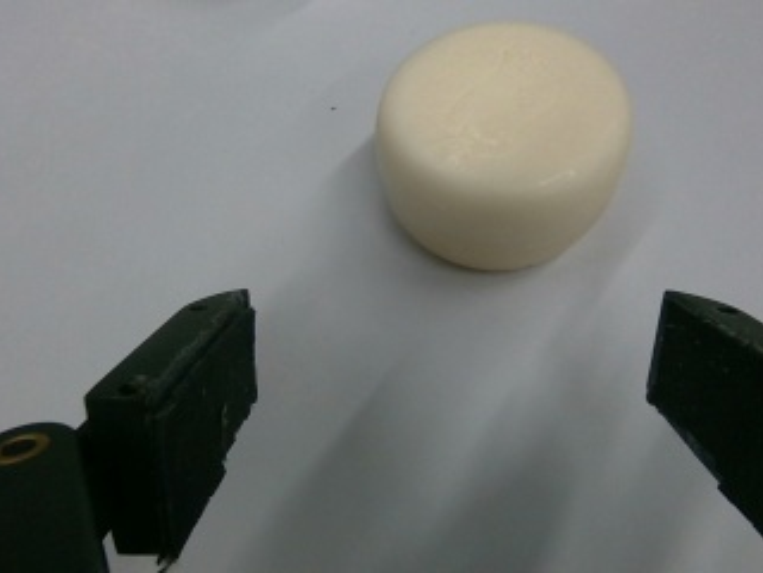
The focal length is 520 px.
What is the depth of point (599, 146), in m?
0.120
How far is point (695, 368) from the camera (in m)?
0.082
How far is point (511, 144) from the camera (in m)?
0.121
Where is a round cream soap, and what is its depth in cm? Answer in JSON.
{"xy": [506, 142], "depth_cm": 12.1}
